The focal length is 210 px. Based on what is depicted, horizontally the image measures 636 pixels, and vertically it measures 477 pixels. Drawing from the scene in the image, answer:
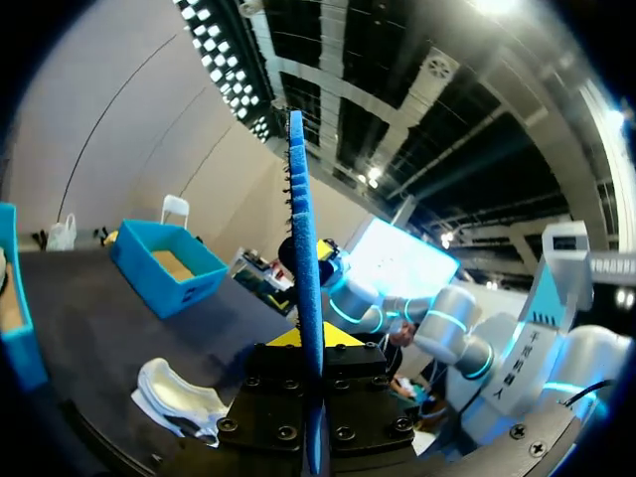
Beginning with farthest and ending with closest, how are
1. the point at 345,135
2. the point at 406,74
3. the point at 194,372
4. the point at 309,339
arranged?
the point at 345,135 → the point at 406,74 → the point at 194,372 → the point at 309,339

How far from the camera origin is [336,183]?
7.430 meters

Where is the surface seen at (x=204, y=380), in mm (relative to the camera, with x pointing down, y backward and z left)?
(330, -376, 270)

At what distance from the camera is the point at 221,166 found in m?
2.343

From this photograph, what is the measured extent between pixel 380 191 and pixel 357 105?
131.68 inches

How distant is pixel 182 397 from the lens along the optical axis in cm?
23.9

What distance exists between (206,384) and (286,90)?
6924mm

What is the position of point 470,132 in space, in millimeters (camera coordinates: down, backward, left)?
(-2270, -2977, -3168)

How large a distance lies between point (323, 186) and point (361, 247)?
94.2 cm

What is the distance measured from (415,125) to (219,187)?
4.300 metres

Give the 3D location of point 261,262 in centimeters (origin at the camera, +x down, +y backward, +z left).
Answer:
(18.8, -200.0, 52.5)

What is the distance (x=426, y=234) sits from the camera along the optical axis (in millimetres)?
6667

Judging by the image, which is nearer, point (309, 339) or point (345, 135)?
point (309, 339)

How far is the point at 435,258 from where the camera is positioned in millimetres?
1727

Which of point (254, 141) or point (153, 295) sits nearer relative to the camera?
point (153, 295)

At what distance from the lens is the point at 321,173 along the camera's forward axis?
749.7cm

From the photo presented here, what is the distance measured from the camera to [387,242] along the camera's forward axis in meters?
2.078

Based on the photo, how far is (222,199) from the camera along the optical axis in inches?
99.75

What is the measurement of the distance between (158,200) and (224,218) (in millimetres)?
982

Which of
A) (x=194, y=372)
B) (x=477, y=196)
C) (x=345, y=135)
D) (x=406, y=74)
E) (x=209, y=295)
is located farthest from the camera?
(x=345, y=135)

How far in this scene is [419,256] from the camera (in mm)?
1823

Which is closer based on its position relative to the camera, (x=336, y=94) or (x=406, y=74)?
(x=406, y=74)

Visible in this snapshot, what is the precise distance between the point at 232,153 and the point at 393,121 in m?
3.844
